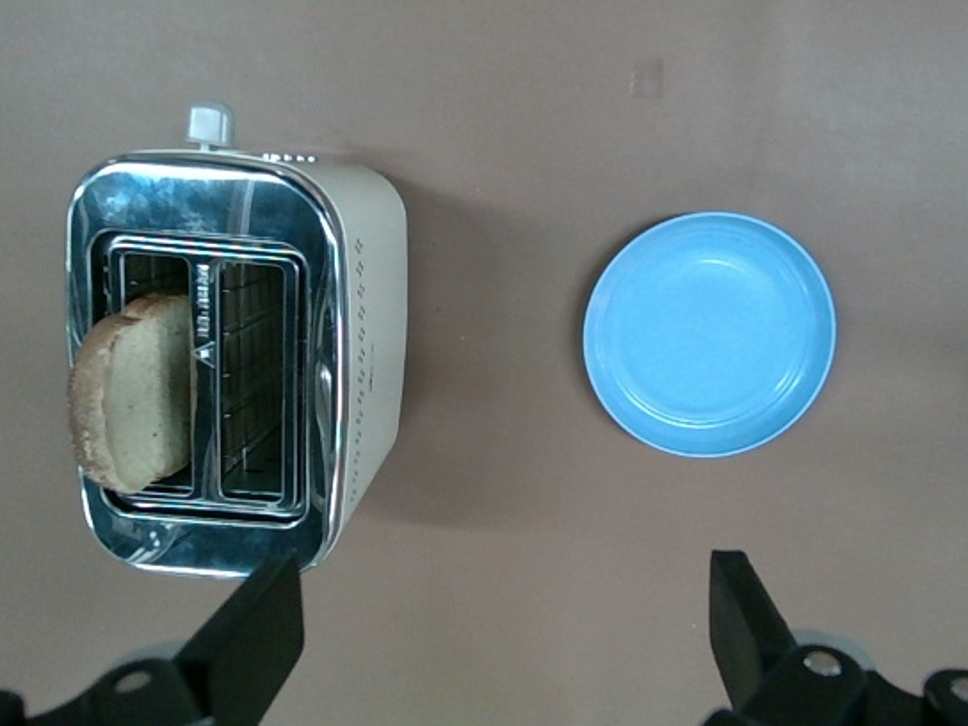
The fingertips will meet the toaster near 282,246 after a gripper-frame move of 13.4 cm left, 7.7 cm up and 20.9 cm forward.
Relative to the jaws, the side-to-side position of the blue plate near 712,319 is 13.8 cm right.
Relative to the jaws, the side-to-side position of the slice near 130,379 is 21.2 cm left.
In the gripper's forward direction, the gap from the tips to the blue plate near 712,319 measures 39.8 cm.
